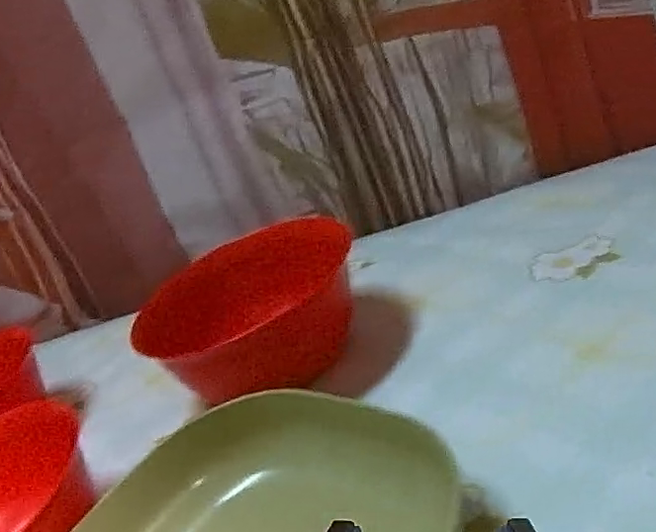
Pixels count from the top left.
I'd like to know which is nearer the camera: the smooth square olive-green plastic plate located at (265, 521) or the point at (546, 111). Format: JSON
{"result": "smooth square olive-green plastic plate located at (265, 521)"}

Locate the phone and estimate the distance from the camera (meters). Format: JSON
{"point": null, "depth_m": null}

